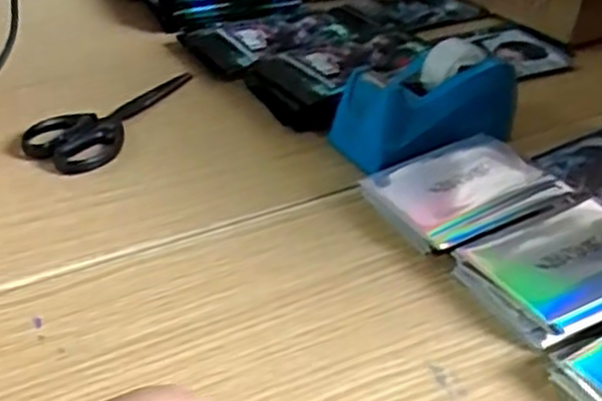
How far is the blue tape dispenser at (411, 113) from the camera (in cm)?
47.8
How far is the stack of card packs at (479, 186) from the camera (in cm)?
43.9
